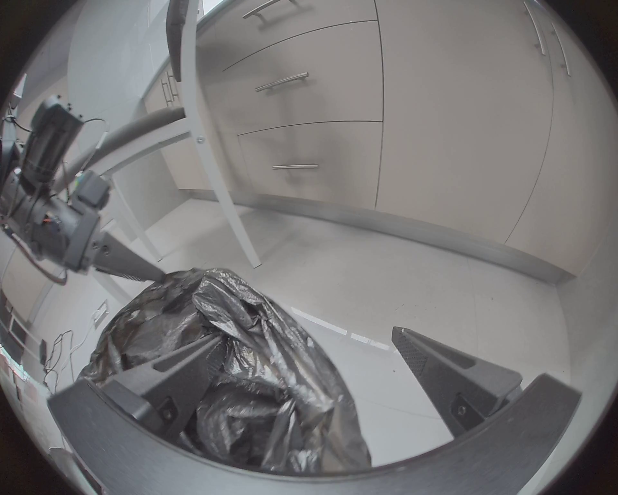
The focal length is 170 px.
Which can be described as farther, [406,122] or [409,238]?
[409,238]

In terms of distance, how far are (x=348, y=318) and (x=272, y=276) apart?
232 mm

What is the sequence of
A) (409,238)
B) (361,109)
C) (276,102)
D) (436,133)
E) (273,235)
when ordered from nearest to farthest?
(436,133) → (361,109) → (276,102) → (409,238) → (273,235)

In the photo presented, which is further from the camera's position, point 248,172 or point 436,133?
point 248,172

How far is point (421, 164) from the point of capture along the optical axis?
29.7 cm

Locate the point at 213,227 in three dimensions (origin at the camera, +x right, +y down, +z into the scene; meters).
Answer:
(-0.437, -0.093, 0.693)

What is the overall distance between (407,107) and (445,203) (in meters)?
0.23

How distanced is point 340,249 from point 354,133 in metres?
0.32

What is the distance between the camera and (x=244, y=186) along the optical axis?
621 millimetres

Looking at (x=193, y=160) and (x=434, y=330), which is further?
(x=193, y=160)

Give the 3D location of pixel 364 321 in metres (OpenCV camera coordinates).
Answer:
(0.119, 0.159, 0.329)

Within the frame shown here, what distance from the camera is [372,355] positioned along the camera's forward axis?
0.904 feet

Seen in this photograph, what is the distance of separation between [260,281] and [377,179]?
1.325 ft

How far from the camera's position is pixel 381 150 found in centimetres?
32.5

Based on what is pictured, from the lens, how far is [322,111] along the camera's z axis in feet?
1.06

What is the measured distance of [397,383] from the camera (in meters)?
0.23

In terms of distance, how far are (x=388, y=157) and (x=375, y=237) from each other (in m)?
0.26

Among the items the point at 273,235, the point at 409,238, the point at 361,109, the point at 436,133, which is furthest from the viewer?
the point at 273,235

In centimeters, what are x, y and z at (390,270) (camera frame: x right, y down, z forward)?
(21.8, 6.2, 41.6)

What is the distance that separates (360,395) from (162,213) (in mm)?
1355

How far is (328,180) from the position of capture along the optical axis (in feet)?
1.45

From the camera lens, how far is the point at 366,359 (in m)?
0.27

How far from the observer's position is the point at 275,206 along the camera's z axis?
0.71 m
